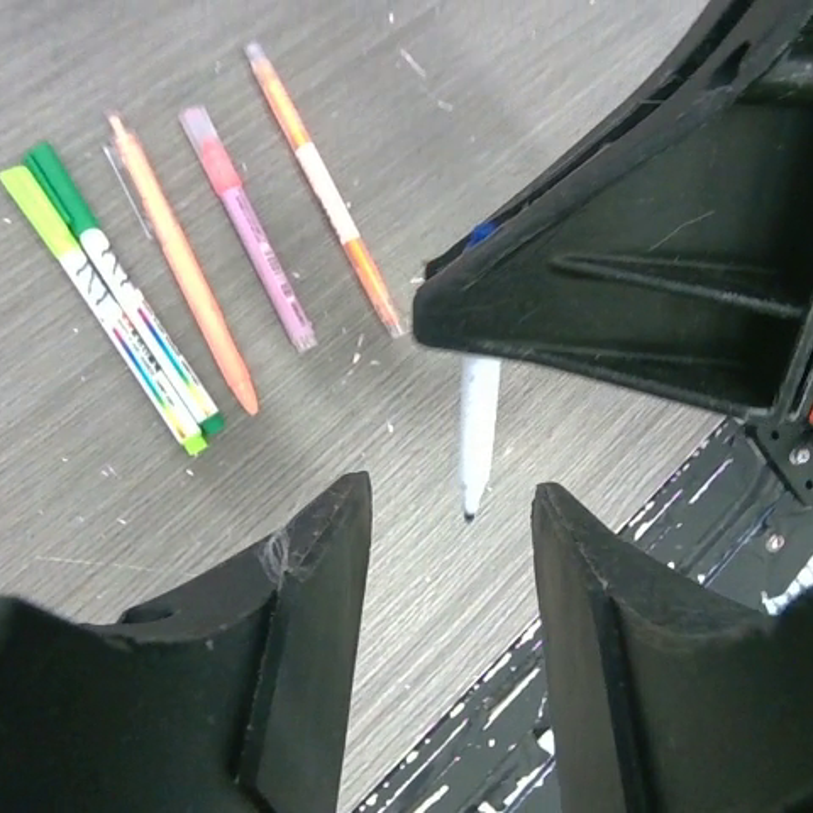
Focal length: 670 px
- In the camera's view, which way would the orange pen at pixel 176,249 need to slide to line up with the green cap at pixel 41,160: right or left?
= left
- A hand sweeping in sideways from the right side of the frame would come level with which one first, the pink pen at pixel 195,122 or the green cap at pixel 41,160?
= the pink pen
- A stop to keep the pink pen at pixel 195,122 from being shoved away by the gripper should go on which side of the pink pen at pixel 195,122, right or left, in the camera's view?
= left
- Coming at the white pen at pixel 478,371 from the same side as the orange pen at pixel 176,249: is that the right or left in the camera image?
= left
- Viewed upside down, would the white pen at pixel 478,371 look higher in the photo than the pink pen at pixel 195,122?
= yes
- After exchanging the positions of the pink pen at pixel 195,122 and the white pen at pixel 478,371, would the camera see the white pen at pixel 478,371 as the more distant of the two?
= yes
